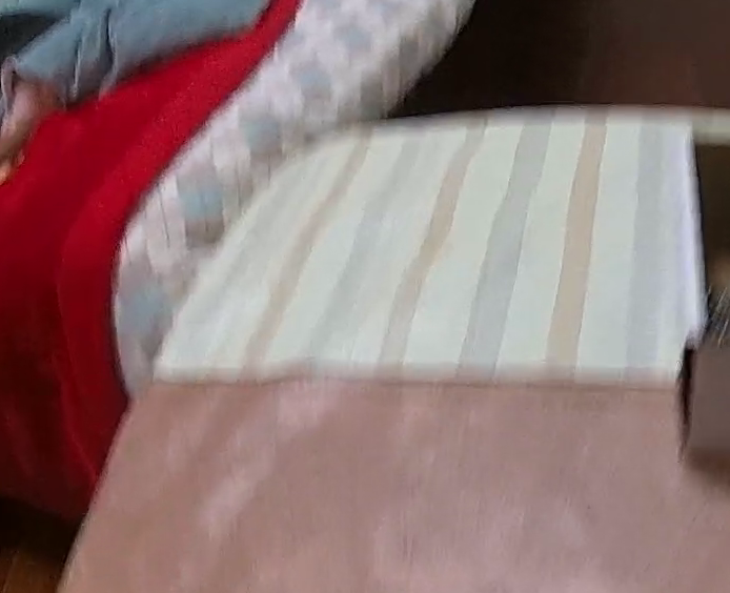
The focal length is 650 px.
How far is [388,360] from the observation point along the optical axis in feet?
0.98

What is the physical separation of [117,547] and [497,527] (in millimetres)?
186

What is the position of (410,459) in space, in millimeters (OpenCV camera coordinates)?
(18, 66, 256)

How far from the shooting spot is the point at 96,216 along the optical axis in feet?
1.38

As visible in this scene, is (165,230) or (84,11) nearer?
(165,230)

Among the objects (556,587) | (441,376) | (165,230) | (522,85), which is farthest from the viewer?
(522,85)

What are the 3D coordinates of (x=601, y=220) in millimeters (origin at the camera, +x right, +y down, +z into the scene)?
(118, -43, 317)

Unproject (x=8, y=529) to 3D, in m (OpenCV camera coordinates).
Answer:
(-0.649, 0.344, 0.963)

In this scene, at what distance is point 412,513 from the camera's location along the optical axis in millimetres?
238

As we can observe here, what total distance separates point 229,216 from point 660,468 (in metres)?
0.33

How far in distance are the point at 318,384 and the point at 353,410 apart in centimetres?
2.8

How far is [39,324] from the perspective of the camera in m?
0.43

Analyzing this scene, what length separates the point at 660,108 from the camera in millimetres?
1151

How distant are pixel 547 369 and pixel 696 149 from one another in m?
0.12

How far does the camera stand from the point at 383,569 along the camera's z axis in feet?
0.74

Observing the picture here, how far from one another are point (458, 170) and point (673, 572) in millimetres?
270

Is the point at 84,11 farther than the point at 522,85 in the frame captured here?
No

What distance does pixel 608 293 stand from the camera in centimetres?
28.1

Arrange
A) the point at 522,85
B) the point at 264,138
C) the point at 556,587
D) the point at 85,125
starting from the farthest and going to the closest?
the point at 522,85 → the point at 85,125 → the point at 264,138 → the point at 556,587

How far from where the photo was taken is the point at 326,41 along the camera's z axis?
600 millimetres

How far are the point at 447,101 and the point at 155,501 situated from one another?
1.24 m

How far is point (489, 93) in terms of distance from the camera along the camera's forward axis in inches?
53.59

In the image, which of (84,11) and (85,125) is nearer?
(85,125)
